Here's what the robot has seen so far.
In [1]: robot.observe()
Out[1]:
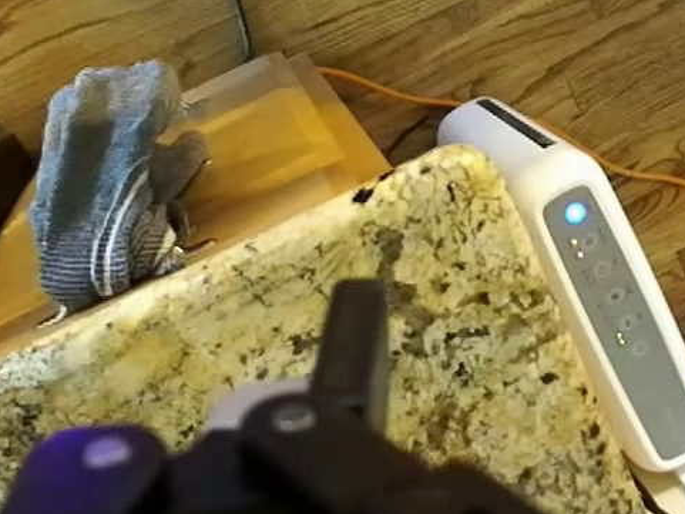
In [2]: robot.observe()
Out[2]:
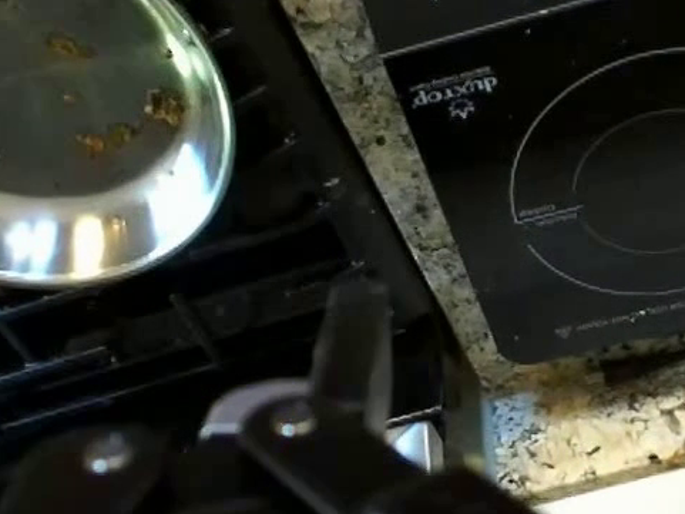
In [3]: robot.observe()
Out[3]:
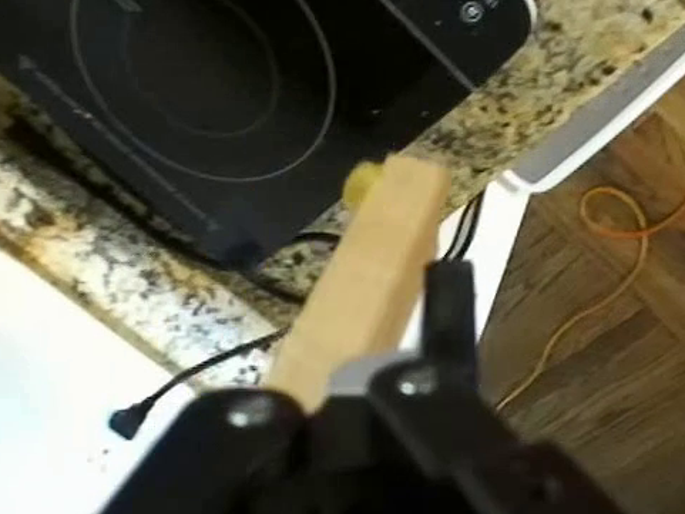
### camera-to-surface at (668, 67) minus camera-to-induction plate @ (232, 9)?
Around 0.477 metres

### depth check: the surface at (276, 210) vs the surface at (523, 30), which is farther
The surface at (276, 210)

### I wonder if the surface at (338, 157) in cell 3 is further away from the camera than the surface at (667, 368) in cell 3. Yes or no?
No

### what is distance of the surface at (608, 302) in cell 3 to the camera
Around 2.096 metres

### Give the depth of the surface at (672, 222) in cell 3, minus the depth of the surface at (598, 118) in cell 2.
1.308 metres

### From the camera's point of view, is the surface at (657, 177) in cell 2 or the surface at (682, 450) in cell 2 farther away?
The surface at (682, 450) in cell 2

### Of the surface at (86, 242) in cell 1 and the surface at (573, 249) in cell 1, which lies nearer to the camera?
The surface at (86, 242) in cell 1

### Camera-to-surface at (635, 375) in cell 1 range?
Around 1.184 metres

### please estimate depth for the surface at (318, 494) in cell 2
Around 0.104 metres

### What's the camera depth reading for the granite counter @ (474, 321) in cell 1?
Around 0.623 metres

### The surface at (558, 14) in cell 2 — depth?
Around 0.586 metres

